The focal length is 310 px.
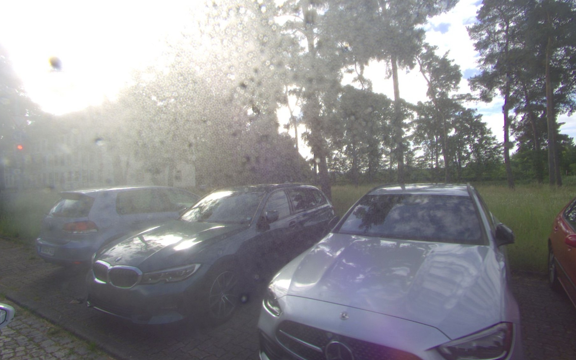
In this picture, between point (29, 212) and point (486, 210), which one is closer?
point (486, 210)

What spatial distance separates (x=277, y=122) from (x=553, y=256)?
68.6ft

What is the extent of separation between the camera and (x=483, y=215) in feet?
9.68

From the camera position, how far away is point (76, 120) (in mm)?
22694

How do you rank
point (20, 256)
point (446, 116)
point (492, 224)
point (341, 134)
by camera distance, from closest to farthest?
point (492, 224)
point (20, 256)
point (341, 134)
point (446, 116)

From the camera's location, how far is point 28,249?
7012 mm

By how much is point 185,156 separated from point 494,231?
34315mm

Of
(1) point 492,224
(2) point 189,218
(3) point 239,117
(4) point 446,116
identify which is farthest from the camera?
(4) point 446,116

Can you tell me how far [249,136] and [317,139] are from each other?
485 inches

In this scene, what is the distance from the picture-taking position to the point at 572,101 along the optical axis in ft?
120

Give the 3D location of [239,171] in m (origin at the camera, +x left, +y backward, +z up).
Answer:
(3.86, -24.88, 0.64)

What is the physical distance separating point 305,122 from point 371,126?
3.88 meters

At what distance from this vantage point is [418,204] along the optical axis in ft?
10.9

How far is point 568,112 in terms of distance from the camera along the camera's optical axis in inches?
1445

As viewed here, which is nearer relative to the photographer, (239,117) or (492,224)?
(492,224)

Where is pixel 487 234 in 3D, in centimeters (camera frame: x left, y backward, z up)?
(-179, -277, -47)

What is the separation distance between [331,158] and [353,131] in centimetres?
3854

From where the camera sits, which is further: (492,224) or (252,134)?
(252,134)

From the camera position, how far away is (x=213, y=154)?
24.8 m

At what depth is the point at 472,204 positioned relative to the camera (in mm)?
3245

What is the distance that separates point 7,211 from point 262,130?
626 inches

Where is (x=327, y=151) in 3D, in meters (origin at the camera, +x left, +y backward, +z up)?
(-1.49, -11.78, 1.04)

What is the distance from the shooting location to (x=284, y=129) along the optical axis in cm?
955
